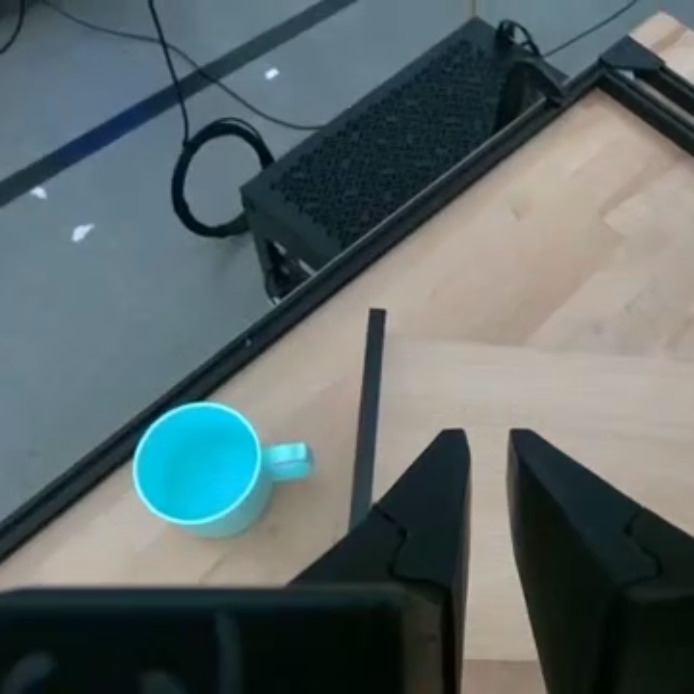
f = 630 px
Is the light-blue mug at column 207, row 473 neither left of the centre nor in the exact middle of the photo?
no
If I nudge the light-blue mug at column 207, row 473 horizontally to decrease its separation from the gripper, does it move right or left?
right
